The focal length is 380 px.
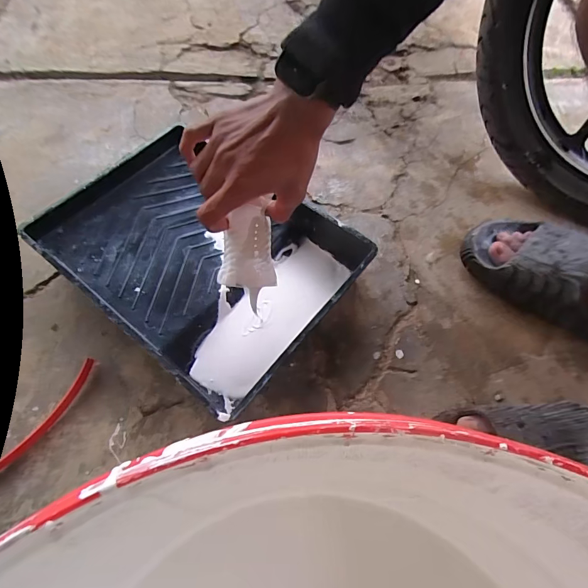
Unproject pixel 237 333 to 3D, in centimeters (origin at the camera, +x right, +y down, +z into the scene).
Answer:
(-7.1, 5.0, 47.8)

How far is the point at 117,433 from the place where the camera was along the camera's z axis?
16.81 inches

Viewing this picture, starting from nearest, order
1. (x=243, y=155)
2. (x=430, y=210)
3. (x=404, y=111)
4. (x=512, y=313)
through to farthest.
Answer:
(x=243, y=155) → (x=512, y=313) → (x=430, y=210) → (x=404, y=111)

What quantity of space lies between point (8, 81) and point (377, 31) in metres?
0.726

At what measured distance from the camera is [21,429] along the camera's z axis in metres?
0.422

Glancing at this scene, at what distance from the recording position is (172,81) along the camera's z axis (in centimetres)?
69.4

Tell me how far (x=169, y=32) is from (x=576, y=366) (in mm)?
898

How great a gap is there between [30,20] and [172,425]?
0.864 meters

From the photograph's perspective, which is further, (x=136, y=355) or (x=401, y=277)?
(x=401, y=277)

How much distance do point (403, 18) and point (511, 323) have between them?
0.392 m

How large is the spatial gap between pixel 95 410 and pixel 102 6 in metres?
0.827

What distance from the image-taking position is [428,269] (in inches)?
21.36

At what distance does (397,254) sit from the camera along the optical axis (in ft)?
1.817

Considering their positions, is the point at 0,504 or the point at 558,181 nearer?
the point at 0,504

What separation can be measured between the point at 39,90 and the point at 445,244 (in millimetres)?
739

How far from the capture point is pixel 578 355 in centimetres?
48.1

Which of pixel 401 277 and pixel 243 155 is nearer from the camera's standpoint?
pixel 243 155

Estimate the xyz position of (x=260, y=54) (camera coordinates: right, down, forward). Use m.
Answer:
(-0.068, -0.484, 0.764)

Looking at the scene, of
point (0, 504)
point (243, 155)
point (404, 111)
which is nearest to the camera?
point (243, 155)

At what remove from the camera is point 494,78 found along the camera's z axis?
1.752 feet

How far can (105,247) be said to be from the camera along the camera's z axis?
49.5 centimetres

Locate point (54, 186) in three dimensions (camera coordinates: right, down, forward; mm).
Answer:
(-372, -167, 588)

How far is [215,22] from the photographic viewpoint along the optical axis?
0.768 meters
